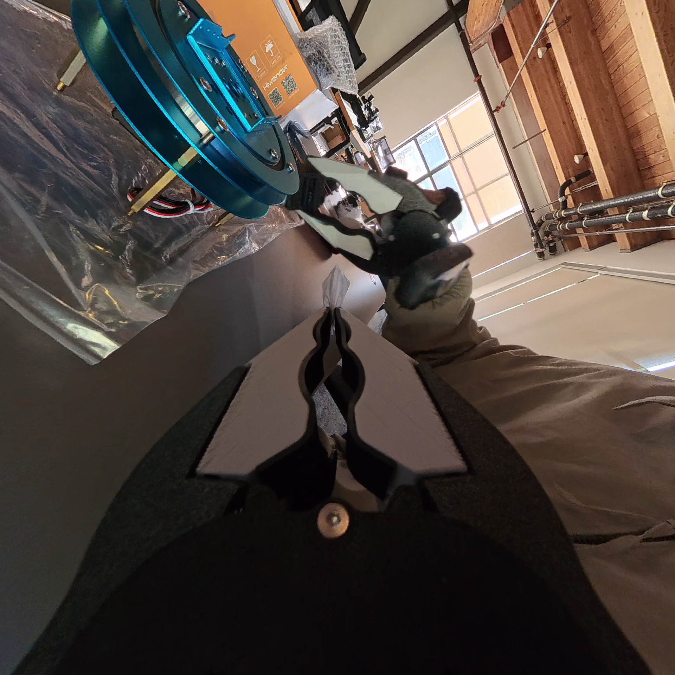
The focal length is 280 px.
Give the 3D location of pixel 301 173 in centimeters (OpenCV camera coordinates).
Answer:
(-3.7, -16.9, 29.1)

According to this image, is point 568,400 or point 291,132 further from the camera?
point 291,132

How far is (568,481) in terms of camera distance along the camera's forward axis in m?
0.231

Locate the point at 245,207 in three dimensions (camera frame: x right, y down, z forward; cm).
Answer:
(-5.4, -7.7, 16.8)

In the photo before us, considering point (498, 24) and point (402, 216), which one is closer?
point (402, 216)

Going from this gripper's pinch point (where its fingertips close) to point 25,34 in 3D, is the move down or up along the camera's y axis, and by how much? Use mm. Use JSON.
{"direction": "up", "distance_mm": 141}

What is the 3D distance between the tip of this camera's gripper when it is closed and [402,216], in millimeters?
180

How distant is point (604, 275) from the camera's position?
362.2 cm

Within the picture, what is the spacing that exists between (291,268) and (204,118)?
7.54 inches

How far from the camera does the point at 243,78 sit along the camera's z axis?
7.20 inches

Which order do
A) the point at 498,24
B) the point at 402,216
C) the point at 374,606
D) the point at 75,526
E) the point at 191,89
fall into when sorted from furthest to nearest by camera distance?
the point at 498,24 > the point at 402,216 > the point at 191,89 > the point at 75,526 > the point at 374,606

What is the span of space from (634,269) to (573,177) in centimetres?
188.8

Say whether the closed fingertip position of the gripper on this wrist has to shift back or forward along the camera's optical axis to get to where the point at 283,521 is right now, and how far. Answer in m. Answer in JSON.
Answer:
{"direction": "back", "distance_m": 0.101}

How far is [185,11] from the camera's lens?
14.1cm

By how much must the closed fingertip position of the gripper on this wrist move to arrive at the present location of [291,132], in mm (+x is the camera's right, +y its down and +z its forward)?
(-73, -308, 293)

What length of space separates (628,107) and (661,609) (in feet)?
17.259

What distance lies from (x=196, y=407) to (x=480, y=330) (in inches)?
17.47

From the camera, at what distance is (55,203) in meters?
0.127

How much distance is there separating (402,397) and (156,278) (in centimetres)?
15.0

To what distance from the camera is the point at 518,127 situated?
487.2 centimetres

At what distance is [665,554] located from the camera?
0.577ft

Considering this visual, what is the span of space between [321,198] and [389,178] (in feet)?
0.265

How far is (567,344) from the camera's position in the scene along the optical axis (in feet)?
8.944

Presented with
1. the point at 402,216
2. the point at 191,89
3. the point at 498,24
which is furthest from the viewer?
the point at 498,24

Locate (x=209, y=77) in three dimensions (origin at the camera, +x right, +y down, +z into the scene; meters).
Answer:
(-0.063, -0.128, 0.140)

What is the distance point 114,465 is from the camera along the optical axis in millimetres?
111

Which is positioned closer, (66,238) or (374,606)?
(374,606)
